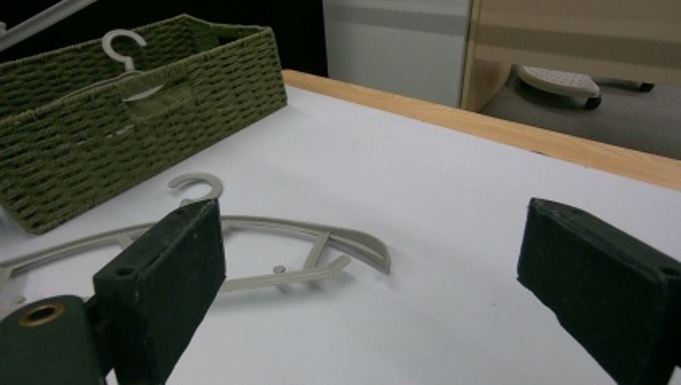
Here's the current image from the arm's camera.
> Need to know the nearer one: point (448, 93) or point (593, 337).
Point (593, 337)
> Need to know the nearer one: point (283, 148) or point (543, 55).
Point (283, 148)
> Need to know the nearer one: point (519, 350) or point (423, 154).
Point (519, 350)
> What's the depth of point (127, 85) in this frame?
392 millimetres
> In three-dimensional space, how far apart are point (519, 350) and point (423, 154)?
246 millimetres
